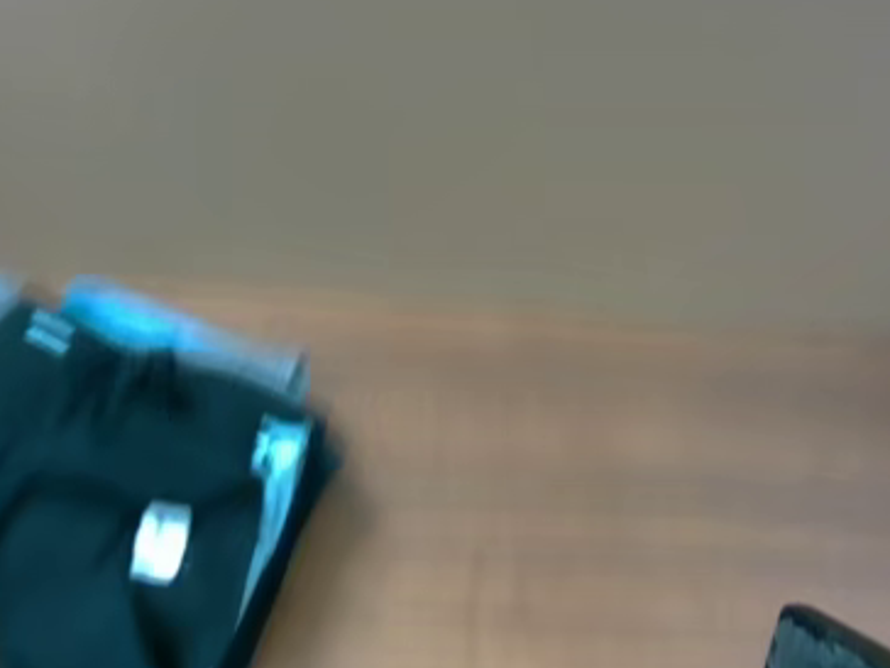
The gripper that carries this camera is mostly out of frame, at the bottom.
The distance between the camera and the black fabric seen at (x=81, y=434) comes out to 43.0 centimetres.
The left-right offset of the black fabric seen at (x=81, y=434) with respect to the end effector is 16.8 centimetres left.
